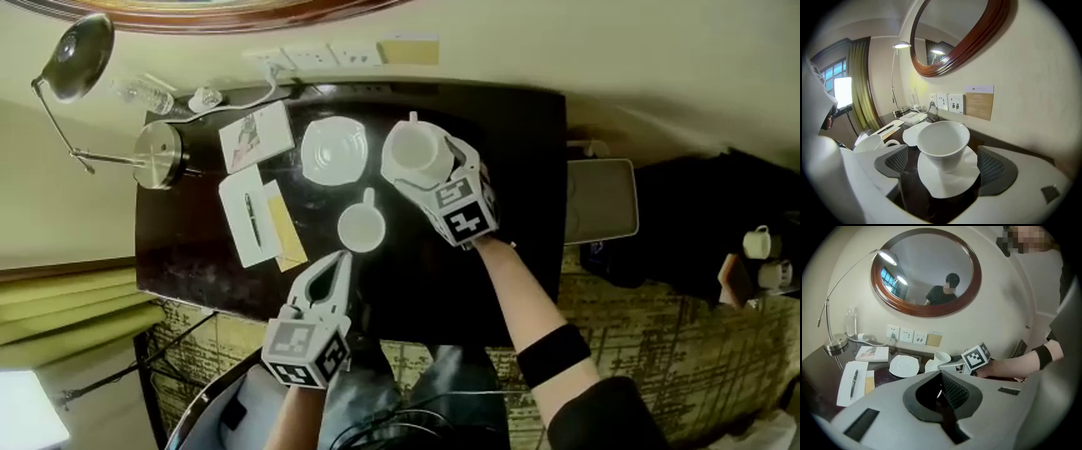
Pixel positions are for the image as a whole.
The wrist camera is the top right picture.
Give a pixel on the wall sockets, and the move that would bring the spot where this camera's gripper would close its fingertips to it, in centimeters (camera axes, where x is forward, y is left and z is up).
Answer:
(950, 103), offset (20.9, -4.7, 10.2)

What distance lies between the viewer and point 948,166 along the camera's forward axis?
3.42 inches

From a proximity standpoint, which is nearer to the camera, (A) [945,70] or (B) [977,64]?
(B) [977,64]

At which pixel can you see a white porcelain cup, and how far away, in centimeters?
[942,142], 13.1 centimeters

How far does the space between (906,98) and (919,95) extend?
0.68 m

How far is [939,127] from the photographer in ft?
0.44

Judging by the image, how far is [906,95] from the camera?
1004 millimetres

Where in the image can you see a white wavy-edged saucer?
[948, 183]

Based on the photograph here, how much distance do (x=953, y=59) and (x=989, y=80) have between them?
150 mm

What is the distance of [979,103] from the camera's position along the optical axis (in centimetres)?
21.4

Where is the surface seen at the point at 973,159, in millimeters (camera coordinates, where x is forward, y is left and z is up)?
(129, -72, -109)

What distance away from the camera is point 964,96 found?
0.25 metres

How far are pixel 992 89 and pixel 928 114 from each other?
1.329 ft

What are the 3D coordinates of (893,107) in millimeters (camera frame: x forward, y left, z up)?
(1072, 935, 106)

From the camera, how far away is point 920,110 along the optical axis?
0.56m

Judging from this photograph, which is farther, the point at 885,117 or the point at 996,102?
the point at 885,117

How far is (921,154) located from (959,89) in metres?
0.27

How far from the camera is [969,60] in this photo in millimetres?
186

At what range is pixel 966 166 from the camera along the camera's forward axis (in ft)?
0.39

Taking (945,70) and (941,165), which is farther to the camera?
(945,70)
